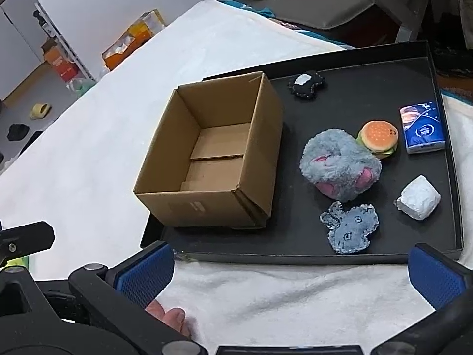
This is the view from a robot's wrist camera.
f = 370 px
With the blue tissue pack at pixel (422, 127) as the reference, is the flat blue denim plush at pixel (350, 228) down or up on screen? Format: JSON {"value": "down"}
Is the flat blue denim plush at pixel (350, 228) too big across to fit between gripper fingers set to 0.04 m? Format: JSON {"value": true}
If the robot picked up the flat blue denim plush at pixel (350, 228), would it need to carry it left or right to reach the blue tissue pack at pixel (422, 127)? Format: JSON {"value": "right"}
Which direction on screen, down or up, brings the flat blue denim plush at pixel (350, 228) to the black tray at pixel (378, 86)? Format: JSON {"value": "up"}
